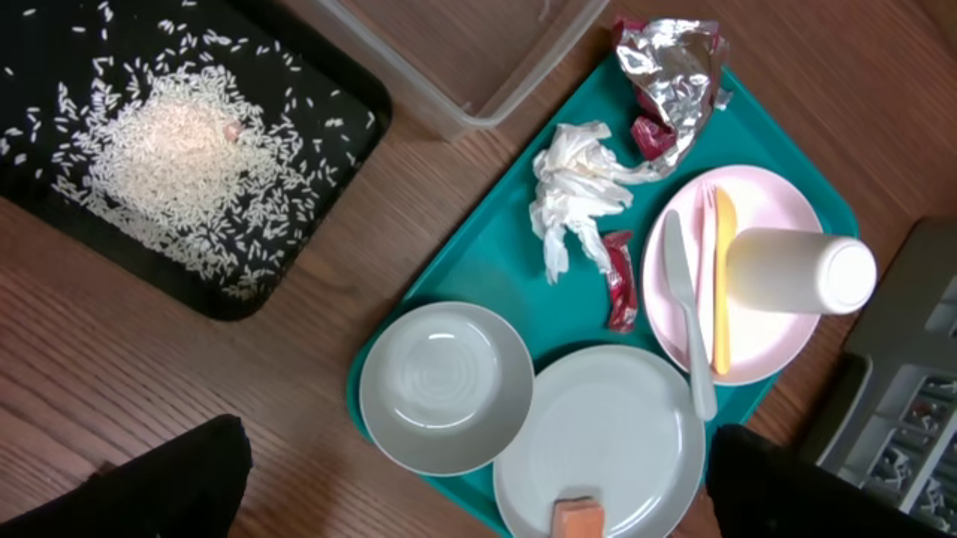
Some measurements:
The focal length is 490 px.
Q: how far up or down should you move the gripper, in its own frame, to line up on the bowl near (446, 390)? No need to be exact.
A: Down 18 cm.
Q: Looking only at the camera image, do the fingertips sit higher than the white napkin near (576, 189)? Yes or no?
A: No.
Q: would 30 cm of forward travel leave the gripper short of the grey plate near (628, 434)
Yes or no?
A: No.
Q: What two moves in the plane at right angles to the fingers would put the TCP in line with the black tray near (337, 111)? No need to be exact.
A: Left 10 cm and up 2 cm.
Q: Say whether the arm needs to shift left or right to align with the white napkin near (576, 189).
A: Right.
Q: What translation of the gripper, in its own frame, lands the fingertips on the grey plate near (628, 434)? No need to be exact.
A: Right 13 cm, down 24 cm and forward 24 cm.
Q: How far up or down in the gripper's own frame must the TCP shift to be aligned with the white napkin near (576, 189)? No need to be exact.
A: Down 3 cm.
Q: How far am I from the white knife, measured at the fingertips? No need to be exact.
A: 36 cm.
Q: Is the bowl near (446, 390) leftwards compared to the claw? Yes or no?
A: Yes.
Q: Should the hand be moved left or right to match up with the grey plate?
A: Right.
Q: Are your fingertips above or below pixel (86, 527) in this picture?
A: Above.
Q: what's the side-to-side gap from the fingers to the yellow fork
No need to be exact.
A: Right 21 cm.
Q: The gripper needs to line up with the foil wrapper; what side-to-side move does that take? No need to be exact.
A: Right 15 cm.
